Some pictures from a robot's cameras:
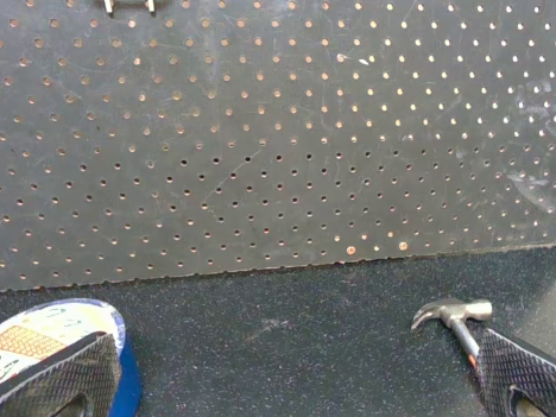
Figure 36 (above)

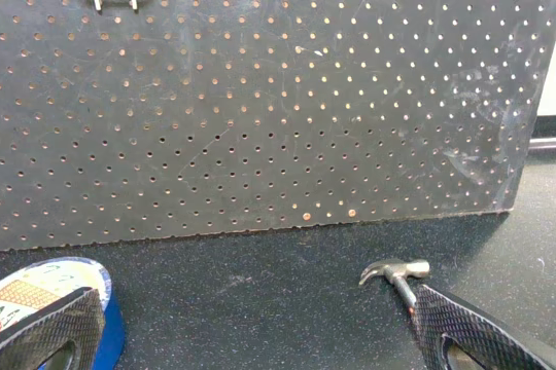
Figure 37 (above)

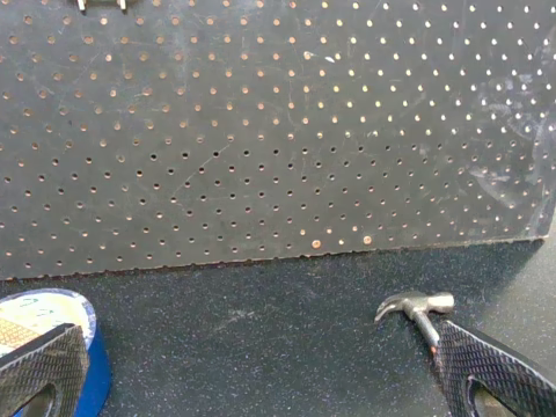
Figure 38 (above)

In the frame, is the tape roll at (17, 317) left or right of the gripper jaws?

left

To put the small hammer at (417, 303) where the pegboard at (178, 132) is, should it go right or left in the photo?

left

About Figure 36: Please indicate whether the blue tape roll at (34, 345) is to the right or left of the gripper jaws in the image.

left

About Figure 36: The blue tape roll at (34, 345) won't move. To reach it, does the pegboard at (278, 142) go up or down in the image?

down

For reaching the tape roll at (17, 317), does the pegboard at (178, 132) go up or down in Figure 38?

down

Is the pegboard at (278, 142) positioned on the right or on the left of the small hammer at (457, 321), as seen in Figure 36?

left

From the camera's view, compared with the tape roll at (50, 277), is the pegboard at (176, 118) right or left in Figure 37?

right

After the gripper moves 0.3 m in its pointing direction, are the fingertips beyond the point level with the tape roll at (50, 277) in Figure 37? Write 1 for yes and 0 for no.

1

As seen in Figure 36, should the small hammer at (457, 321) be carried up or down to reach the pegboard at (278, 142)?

up

